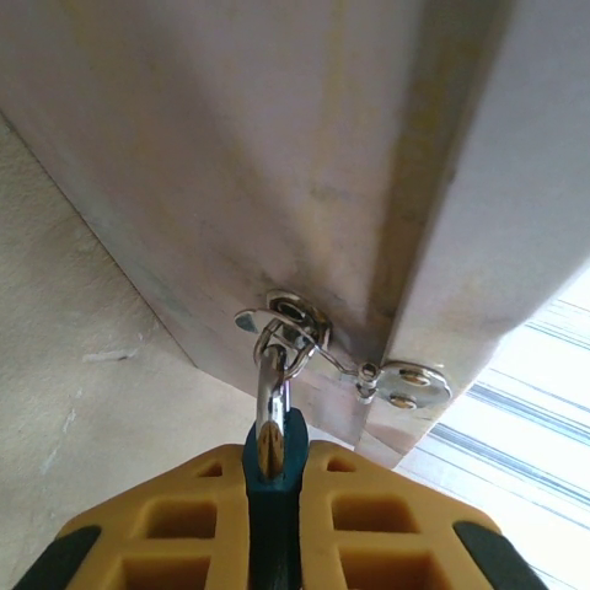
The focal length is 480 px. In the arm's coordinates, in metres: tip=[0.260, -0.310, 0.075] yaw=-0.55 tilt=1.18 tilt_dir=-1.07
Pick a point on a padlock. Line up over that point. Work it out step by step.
Padlock: pixel (279, 511)
Spot straight below the gripper: (38, 349)
Offset right in the image ~ -0.011 m (as if seen from straight overhead; perspective puts the point's pixel right of the landing spot)
Offset up in the image ~ 0.019 m (as if seen from straight overhead; perspective puts the point's pixel below the landing spot)
Image right, in the arm's axes = (cos(yaw), sin(yaw)) = (cos(-0.55), sin(-0.55)) = (0.853, -0.523)
Image up, in the arm's axes = (-sin(yaw), cos(yaw)) = (0.523, 0.853)
Move = offset right * image right + offset up * image up = -0.011 * (0.853, -0.523) + 0.019 * (0.523, 0.853) = (0.001, 0.022) m
Goal = tip + move = (0.260, -0.310) + (0.001, 0.022) = (0.261, -0.288) m
Length of the move = sqrt(0.001**2 + 0.022**2) = 0.022 m
Already lined up (within 0.02 m)? 0.022 >= 0.02, so no
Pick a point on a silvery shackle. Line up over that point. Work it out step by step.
Silvery shackle: pixel (271, 412)
Spot straight below the gripper: (38, 349)
Offset right in the image ~ 0.002 m
Offset up in the image ~ 0.022 m (as if seen from straight overhead; perspective puts the point's pixel below the landing spot)
Image right, in the arm's axes = (cos(yaw), sin(yaw)) = (cos(-0.55), sin(-0.55)) = (0.853, -0.523)
Image up, in the arm's axes = (-sin(yaw), cos(yaw)) = (0.523, 0.853)
Move = offset right * image right + offset up * image up = 0.002 * (0.853, -0.523) + 0.022 * (0.523, 0.853) = (0.013, 0.018) m
Goal = tip + move = (0.260, -0.310) + (0.013, 0.018) = (0.273, -0.292) m
Length of the move = sqrt(0.013**2 + 0.018**2) = 0.022 m
Already lined up (within 0.02 m)? 0.022 >= 0.02, so no
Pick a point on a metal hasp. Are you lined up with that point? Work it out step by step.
Metal hasp: pixel (291, 327)
Spot straight below the gripper: (38, 349)
Offset right in the image ~ 0.014 m
Offset up in the image ~ 0.026 m
Image right, in the arm's axes = (cos(yaw), sin(yaw)) = (cos(-0.55), sin(-0.55)) = (0.853, -0.523)
Image up, in the arm's axes = (-sin(yaw), cos(yaw)) = (0.523, 0.853)
Move = offset right * image right + offset up * image up = 0.014 * (0.853, -0.523) + 0.026 * (0.523, 0.853) = (0.026, 0.015) m
Goal = tip + move = (0.260, -0.310) + (0.026, 0.015) = (0.286, -0.295) m
Length of the move = sqrt(0.026**2 + 0.015**2) = 0.030 m
Lined up (within 0.02 m)? 0.030 >= 0.02, so no
